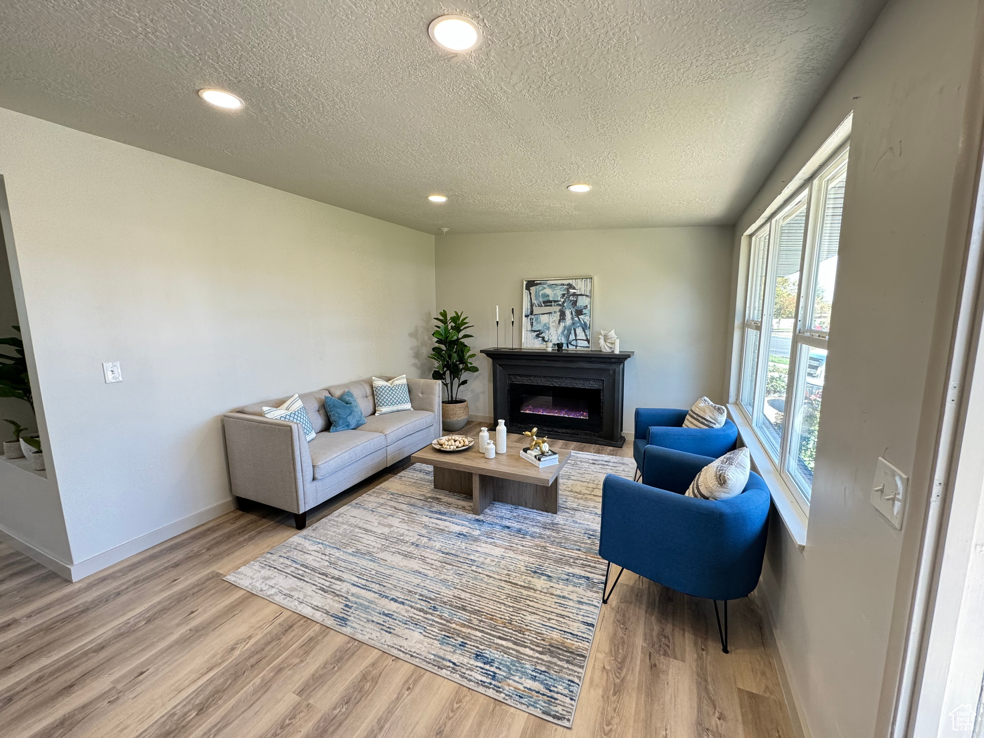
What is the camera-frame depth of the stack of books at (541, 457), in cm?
283.6
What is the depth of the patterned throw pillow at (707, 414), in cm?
287.5
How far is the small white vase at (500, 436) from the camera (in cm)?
307.8
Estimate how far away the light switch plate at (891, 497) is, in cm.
92.2
